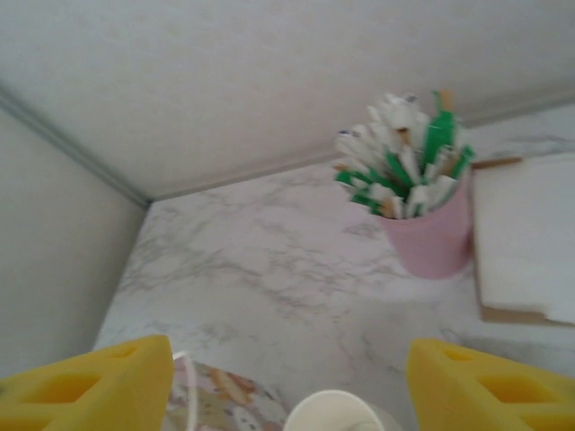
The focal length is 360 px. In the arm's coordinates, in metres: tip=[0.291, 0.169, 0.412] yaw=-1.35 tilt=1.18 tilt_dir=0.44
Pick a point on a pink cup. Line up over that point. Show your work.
Pink cup: at (432, 242)
Where the gripper would land: below the picture
Error right in the picture ≈ 0.032 m
Error up in the picture ≈ 0.205 m
Picture right, in the arm's axes = (cos(yaw), sin(yaw)) = (cos(-1.35), sin(-1.35)) = (0.219, -0.976)
Picture up, in the arm's axes = (-sin(yaw), cos(yaw)) = (0.976, 0.219)
Move = error right · picture right + error up · picture up = 0.032 · (0.219, -0.976) + 0.205 · (0.976, 0.219) = (0.207, 0.014) m
Goal = tip + move = (0.291, 0.169) + (0.207, 0.014) = (0.498, 0.183) m
Length of the move = √(0.207² + 0.014²) = 0.207 m
Lined up to begin with (within 0.02 m)? 0.207 ≥ 0.02, so no
